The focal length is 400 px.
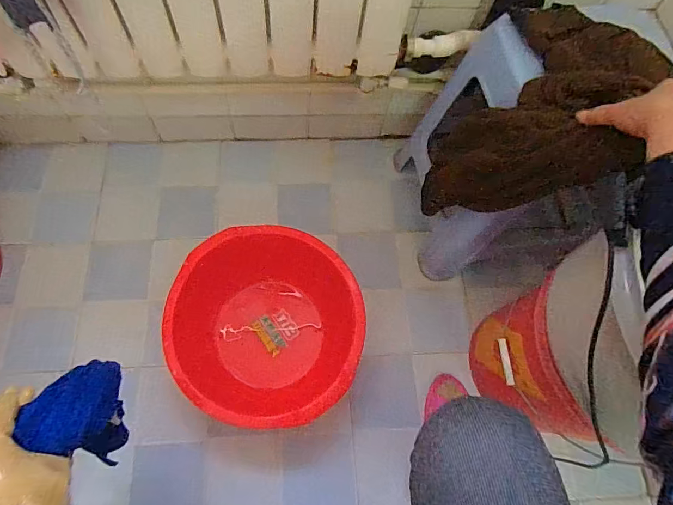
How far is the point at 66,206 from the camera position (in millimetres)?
1069

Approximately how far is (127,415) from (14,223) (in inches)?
24.68

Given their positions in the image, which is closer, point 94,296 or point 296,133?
point 94,296

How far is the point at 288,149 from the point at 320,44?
421mm

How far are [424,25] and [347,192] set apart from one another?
1.401ft

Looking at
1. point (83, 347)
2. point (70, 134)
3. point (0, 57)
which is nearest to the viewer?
point (0, 57)

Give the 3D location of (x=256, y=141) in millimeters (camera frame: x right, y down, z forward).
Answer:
(-224, -308, 1092)

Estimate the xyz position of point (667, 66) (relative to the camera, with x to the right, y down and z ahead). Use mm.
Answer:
(457, -258, 575)

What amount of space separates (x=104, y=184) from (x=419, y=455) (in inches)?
37.93

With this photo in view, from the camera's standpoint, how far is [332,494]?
0.811 metres

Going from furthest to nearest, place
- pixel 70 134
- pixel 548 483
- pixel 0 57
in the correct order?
pixel 70 134, pixel 0 57, pixel 548 483

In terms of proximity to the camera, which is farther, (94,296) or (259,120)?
(259,120)

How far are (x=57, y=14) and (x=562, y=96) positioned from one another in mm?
747

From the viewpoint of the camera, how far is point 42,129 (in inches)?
40.19

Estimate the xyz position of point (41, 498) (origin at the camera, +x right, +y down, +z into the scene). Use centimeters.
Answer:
(-29.1, 24.2, 38.1)

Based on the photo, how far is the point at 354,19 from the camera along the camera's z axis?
0.652 m

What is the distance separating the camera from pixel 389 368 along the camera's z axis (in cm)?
90.9

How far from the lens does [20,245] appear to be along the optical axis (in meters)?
1.004

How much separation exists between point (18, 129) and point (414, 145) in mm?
1029

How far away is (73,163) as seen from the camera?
41.83 inches

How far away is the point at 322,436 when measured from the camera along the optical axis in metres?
0.848

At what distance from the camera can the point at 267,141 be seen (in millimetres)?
1091
